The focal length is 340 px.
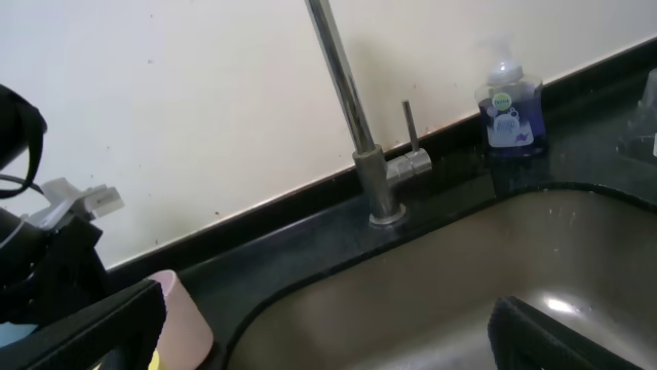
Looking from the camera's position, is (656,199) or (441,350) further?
(441,350)

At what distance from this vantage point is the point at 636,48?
43.1 cm

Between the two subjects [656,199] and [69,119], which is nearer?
[656,199]

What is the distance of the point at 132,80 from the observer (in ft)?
1.23

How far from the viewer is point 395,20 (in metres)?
0.39

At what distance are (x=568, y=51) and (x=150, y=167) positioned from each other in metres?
0.55

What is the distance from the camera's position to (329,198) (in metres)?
0.43

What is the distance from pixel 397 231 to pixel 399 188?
5.9cm

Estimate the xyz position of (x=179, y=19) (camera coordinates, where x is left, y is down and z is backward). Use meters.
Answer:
(0.161, -0.183, -0.359)

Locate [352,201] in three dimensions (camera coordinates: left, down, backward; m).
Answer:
(-0.030, 0.017, -0.425)

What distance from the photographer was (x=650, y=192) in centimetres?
27.2

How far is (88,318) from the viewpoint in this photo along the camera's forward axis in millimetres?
69

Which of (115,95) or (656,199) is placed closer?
(656,199)

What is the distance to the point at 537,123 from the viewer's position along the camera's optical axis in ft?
1.22

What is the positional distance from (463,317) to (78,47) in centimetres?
50.9

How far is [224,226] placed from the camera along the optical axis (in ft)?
1.42

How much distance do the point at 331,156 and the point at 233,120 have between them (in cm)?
12.7

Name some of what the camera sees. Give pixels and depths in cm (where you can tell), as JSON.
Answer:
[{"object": "pink cup", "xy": [182, 310]}, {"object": "blue soap bottle", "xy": [505, 108], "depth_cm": 37.1}, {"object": "faucet", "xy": [353, 113], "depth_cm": 33.8}]
